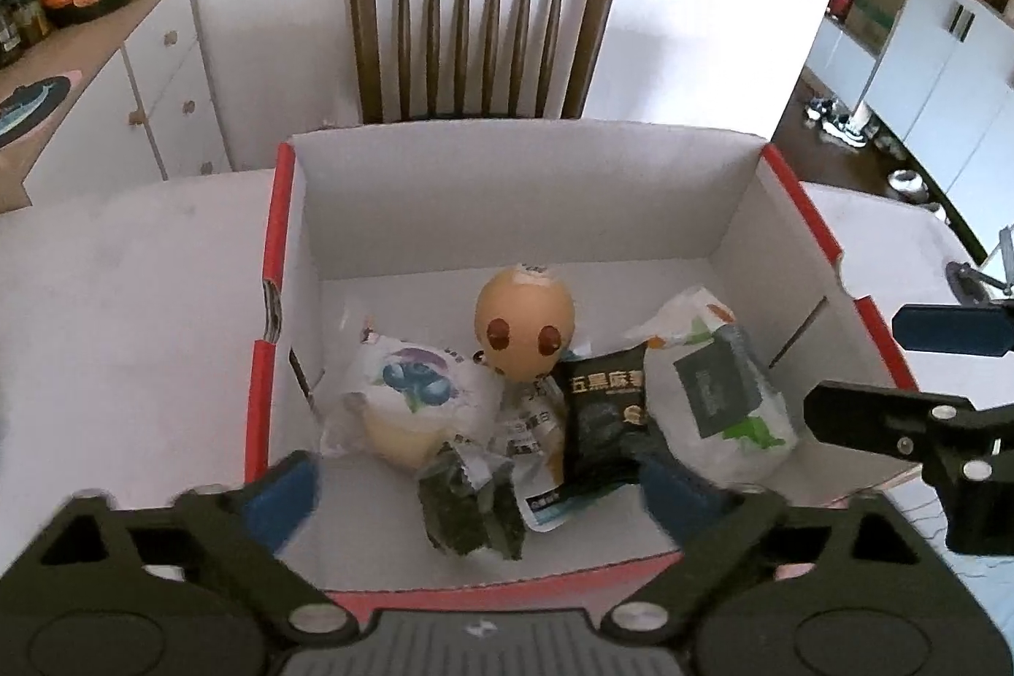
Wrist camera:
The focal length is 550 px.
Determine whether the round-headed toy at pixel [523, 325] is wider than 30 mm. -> Yes.
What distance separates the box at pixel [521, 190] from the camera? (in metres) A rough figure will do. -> Depth: 0.30 m.
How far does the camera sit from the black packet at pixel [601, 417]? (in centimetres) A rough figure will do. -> It's 24 cm away.
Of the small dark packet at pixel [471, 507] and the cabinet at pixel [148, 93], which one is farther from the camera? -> The cabinet is more distant.
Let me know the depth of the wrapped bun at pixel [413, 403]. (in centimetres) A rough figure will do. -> Approximately 24 cm.
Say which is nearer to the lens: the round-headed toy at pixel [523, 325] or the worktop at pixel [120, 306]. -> Going with the round-headed toy.
